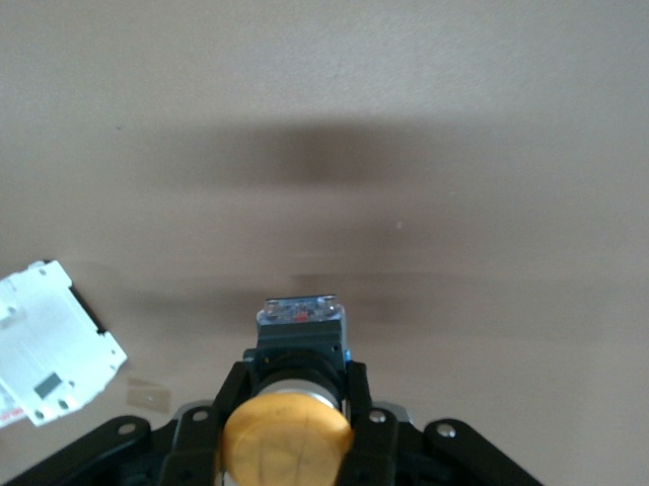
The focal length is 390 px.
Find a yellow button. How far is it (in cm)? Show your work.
Pixel: (285, 439)
Edges: (223, 439), (351, 439)
Apparent span = 351 - 223 = 128 px
Real span ≈ 3.5 cm
Depth = focal length × real span / apparent span = 390 × 3.5 / 128 = 10.7 cm
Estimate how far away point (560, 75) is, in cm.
17.8
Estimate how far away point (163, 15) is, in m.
0.180
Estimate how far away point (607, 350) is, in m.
0.219
